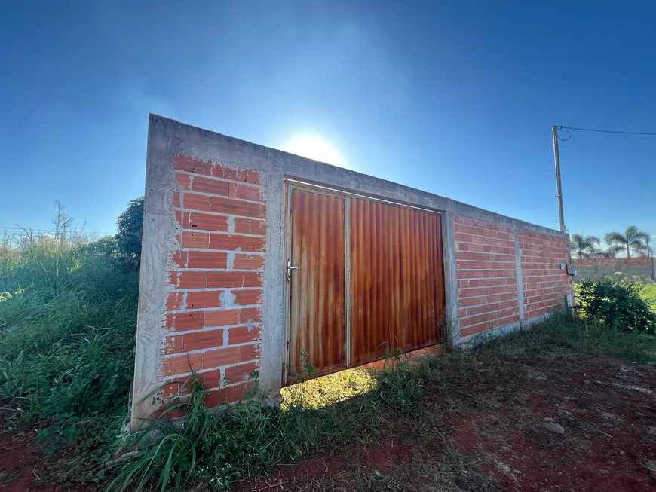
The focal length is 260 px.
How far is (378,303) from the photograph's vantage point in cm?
314

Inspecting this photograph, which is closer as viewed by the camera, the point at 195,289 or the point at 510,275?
the point at 195,289

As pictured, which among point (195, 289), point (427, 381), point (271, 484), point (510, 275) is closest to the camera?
point (271, 484)

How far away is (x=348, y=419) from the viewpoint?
6.81 feet

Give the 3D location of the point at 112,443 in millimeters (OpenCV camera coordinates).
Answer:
(-1454, 1334, 1725)

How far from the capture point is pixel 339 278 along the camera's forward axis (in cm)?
285

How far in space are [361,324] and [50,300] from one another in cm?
431

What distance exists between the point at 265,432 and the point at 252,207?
5.74 ft

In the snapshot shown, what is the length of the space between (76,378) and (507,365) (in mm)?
4751

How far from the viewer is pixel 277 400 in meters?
2.18

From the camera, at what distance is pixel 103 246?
17.3 feet

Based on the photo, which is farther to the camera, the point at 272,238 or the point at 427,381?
the point at 427,381

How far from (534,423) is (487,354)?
5.31 feet

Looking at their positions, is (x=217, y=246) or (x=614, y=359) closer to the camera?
(x=217, y=246)

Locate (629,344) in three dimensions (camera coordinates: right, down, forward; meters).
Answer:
(5.11, 1.68, 4.34)

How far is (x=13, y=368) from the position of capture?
234 centimetres

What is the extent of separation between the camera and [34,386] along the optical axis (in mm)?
2209

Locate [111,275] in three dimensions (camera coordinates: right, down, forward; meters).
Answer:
(-3.96, 0.54, 4.68)

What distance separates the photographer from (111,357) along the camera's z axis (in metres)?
2.61

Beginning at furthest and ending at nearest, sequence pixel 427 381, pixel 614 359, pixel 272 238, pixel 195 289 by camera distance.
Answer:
pixel 614 359
pixel 427 381
pixel 272 238
pixel 195 289

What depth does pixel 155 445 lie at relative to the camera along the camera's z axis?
1.68 metres

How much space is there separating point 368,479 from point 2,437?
257 cm

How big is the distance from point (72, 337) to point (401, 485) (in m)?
3.74
